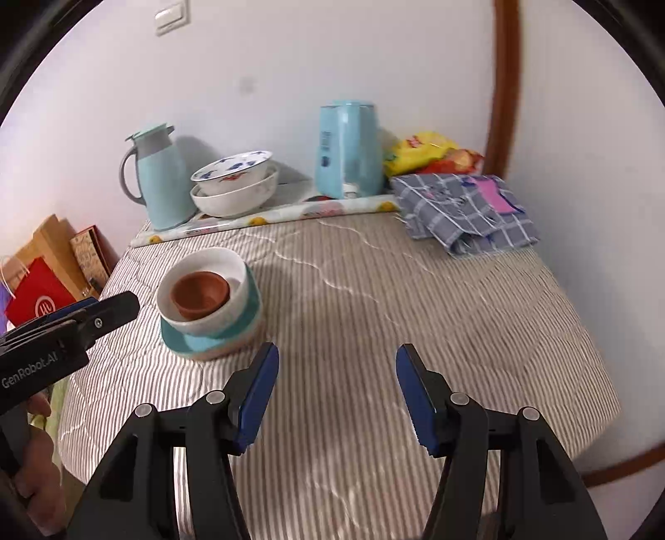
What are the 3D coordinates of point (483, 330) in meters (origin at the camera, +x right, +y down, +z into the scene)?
(0.191, 0.063, 0.293)

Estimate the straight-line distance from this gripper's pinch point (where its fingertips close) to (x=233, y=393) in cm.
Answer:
6.4

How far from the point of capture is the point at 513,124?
1.525 ft

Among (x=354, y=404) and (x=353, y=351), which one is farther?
(x=353, y=351)

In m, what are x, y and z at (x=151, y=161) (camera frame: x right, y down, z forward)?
(-0.389, -0.254, 0.386)

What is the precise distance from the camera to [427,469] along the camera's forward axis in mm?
189

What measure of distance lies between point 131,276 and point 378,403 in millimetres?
504

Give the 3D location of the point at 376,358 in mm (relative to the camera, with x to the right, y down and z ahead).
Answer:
(44, 85, 279)

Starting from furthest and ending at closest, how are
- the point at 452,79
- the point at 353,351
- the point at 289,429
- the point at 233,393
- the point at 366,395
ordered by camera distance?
the point at 452,79, the point at 353,351, the point at 366,395, the point at 289,429, the point at 233,393

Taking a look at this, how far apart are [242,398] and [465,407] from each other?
0.073m

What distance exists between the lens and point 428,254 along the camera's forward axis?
15.55 inches

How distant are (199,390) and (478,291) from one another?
0.399 meters

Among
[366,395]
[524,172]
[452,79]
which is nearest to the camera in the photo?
[366,395]

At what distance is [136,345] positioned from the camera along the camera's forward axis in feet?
0.958

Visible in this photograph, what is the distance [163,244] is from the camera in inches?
18.09

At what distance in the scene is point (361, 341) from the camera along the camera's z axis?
29.5cm

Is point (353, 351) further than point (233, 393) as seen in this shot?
Yes

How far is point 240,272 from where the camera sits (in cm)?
28.9

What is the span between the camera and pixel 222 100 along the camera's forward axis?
17.19 inches

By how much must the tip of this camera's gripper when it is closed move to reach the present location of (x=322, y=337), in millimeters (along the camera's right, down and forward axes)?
(-19, 29, 171)

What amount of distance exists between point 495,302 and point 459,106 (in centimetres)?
52.8

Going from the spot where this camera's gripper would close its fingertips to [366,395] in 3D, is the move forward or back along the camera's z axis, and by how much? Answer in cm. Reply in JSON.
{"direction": "forward", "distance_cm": 12.1}

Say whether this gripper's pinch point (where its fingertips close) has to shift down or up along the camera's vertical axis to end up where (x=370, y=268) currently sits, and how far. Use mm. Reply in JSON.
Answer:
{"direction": "up", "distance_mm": 58}

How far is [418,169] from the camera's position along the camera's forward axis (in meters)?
0.513

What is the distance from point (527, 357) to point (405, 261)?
0.766ft

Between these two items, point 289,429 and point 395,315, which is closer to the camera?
point 289,429

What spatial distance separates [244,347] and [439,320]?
0.247 meters
